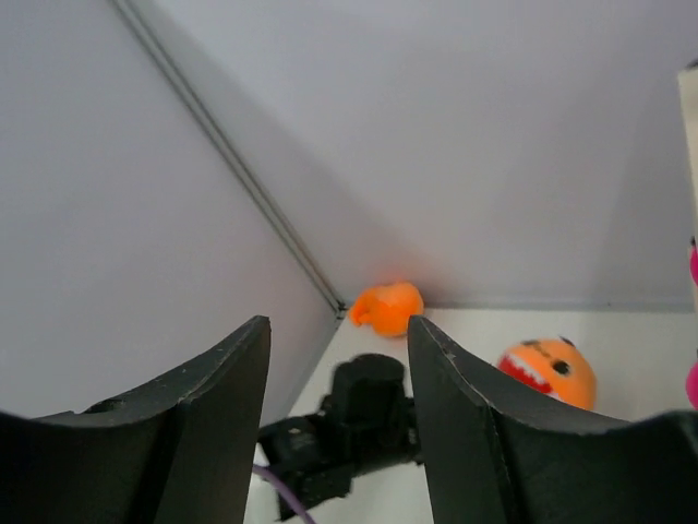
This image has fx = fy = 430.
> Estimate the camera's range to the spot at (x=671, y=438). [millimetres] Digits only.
34
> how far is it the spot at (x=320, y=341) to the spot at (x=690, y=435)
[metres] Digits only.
1.069
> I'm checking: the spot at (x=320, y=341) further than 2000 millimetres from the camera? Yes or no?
no
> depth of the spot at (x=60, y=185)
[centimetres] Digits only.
65.6
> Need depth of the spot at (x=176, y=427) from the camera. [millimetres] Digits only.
67
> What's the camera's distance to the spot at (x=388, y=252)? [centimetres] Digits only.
90.5
